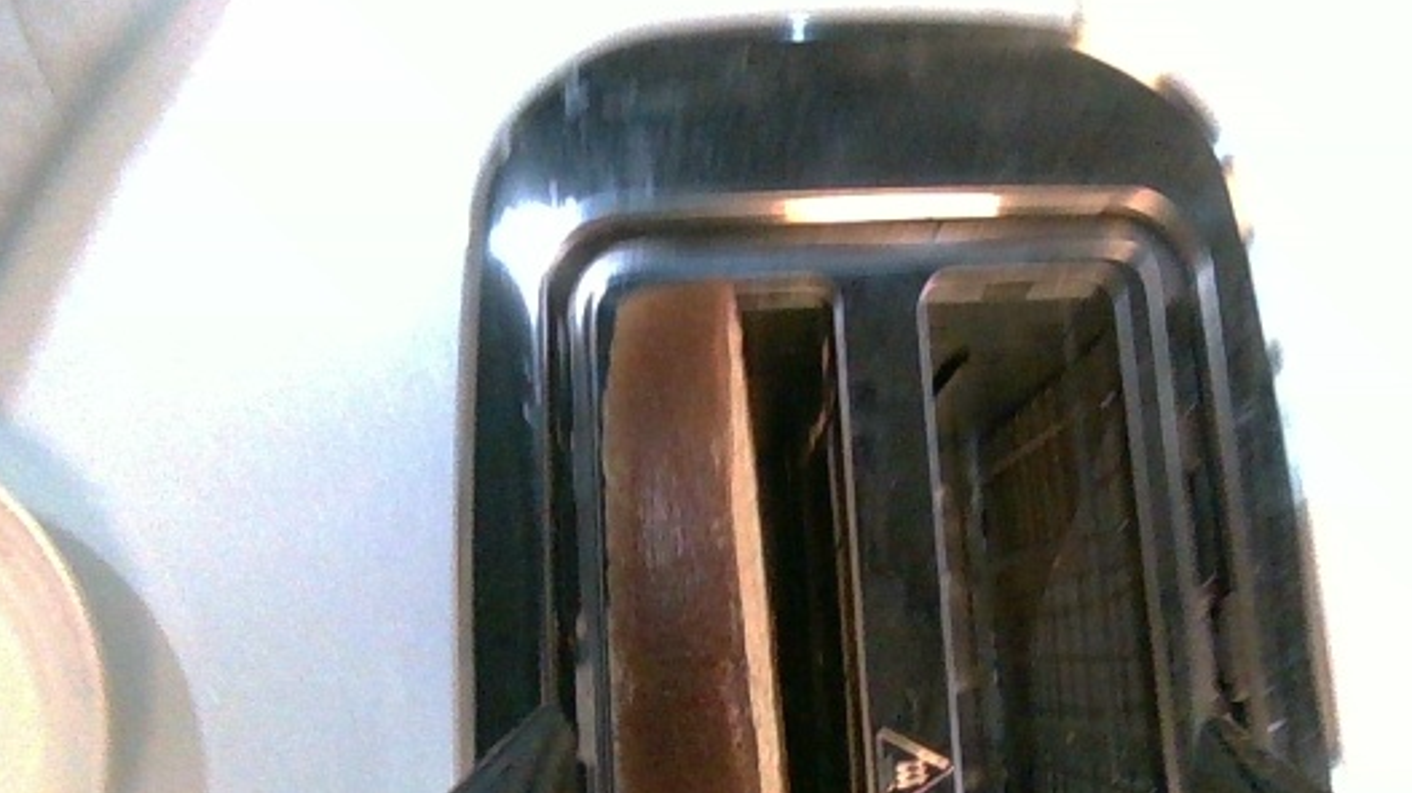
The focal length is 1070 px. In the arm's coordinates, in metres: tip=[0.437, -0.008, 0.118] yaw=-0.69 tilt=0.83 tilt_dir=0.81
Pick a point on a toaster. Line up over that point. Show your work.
Toaster: at (888, 231)
Spot straight below the gripper: (813, 778)
Offset right in the image ≈ 0.014 m
Offset up in the image ≈ 0.099 m
Image right, in the arm's axes = (cos(yaw), sin(yaw)) = (cos(-0.69), sin(-0.69)) = (0.771, -0.637)
Image up, in the arm's axes = (-sin(yaw), cos(yaw)) = (0.637, 0.771)
Move = offset right × image right + offset up × image up = 0.014 × (0.771, -0.637) + 0.099 × (0.637, 0.771) = (0.074, 0.067) m
Goal = tip + move = (0.437, -0.008) + (0.074, 0.067) = (0.511, 0.059) m
Distance to move = √(0.074² + 0.067²) = 0.100 m
Lined up before moving (within 0.02 m)? 0.100 ≥ 0.02, so no
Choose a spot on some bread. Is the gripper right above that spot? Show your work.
Bread: at (692, 649)
Spot straight below the gripper: (813, 778)
Offset right in the image ≈ -0.018 m
Offset up in the image ≈ 0.017 m
Image right, in the arm's axes = (cos(yaw), sin(yaw)) = (cos(-0.69), sin(-0.69)) = (0.771, -0.637)
Image up, in the arm's axes = (-sin(yaw), cos(yaw)) = (0.637, 0.771)
Move = offset right × image right + offset up × image up = -0.018 × (0.771, -0.637) + 0.017 × (0.637, 0.771) = (-0.003, 0.025) m
Goal = tip + move = (0.437, -0.008) + (-0.003, 0.025) = (0.434, 0.017) m
Distance to move = √((-0.003)² + 0.025²) = 0.025 m
Lined up (within 0.02 m)? 0.025 ≥ 0.02, so no
